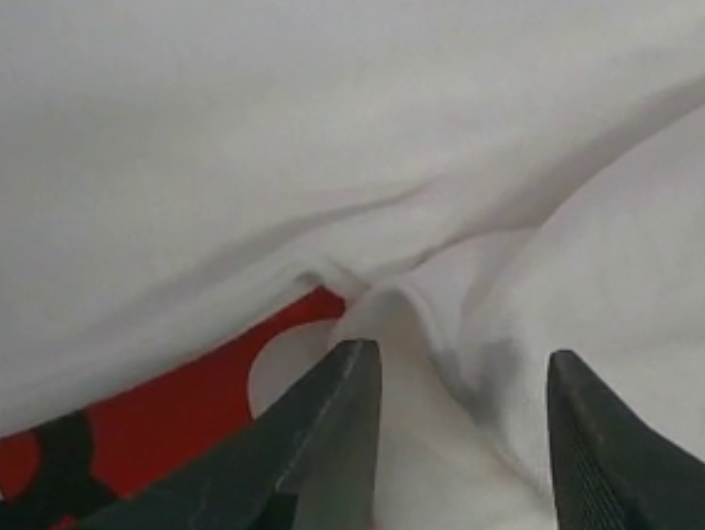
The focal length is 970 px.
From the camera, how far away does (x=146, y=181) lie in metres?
0.152

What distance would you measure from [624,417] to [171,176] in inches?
3.15

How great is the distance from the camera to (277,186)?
16.1 cm

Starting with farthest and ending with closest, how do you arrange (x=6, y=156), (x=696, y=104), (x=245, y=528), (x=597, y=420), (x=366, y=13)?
(x=696, y=104)
(x=366, y=13)
(x=6, y=156)
(x=597, y=420)
(x=245, y=528)

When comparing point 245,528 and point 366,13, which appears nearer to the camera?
point 245,528

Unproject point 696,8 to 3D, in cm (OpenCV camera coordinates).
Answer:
(7.3, -5.4, 19.7)

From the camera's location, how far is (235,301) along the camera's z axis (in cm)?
15.5

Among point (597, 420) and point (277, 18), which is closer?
point (597, 420)

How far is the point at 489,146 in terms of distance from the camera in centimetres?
17.7

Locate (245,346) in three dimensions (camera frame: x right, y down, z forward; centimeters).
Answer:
(-1.8, 1.4, 16.6)

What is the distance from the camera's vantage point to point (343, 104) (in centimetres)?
16.3

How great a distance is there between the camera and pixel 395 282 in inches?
6.22

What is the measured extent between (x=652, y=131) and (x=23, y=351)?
12.7cm

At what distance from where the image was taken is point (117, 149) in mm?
149

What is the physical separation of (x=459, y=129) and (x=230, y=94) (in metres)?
0.043

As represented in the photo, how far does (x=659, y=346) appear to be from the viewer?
18.3cm

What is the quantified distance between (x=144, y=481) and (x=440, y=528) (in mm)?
53

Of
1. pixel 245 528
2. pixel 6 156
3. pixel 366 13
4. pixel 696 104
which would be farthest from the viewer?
pixel 696 104

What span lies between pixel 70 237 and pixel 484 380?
69 mm

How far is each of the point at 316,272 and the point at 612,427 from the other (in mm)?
67

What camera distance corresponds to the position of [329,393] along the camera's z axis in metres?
0.121

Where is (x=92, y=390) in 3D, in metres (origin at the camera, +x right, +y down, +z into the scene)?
(-0.038, 0.019, 0.150)
